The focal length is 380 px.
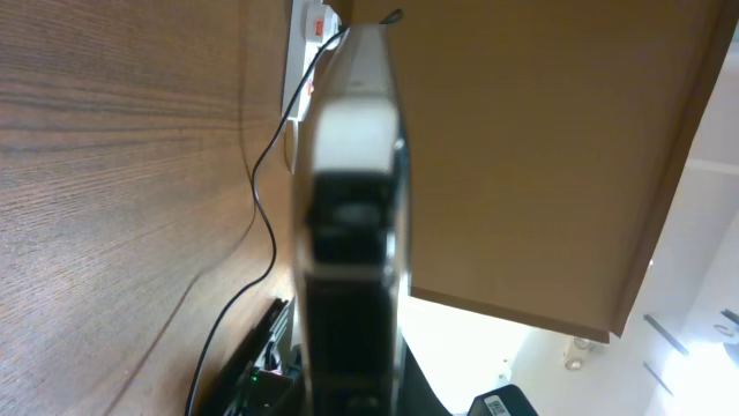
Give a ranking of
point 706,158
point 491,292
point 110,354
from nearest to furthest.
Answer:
point 110,354, point 491,292, point 706,158

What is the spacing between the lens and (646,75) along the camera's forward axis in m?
0.71

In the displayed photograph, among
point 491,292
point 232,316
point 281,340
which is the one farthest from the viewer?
point 491,292

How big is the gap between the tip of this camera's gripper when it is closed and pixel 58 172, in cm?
20.0

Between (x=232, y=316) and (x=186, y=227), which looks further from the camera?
(x=232, y=316)

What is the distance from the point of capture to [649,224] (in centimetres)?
79.8

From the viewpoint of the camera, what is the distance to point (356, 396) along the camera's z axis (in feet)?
0.20

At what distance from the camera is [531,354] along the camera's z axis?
2453 mm

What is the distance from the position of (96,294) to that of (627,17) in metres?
0.89

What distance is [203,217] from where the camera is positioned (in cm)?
35.5

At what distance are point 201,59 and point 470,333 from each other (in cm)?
249.3

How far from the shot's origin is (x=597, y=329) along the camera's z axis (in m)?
0.90

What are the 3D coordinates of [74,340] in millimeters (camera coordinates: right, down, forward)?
(-183, 81, 229)

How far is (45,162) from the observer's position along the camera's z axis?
189 mm

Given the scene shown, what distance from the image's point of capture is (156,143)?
0.885ft

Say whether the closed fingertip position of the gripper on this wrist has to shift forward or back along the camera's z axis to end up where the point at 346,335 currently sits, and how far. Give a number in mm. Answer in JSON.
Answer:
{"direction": "back", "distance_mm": 36}

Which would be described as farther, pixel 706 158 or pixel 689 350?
pixel 689 350

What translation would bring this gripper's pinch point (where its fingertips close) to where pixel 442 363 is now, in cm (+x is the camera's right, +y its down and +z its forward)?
(49.5, 102.8, 247.0)

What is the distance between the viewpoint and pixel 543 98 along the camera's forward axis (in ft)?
2.45

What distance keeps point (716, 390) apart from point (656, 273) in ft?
2.08

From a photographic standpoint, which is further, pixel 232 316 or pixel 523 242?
pixel 523 242

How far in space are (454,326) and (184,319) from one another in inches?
91.92

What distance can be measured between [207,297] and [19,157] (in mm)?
248

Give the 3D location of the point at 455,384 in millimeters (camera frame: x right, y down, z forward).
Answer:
(591, 1225, 2606)

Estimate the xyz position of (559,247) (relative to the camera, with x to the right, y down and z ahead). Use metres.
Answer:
(0.427, 0.089, 0.846)

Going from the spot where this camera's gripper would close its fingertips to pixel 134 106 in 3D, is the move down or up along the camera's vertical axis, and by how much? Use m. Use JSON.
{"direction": "up", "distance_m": 0.100}

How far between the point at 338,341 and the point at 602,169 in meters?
0.87
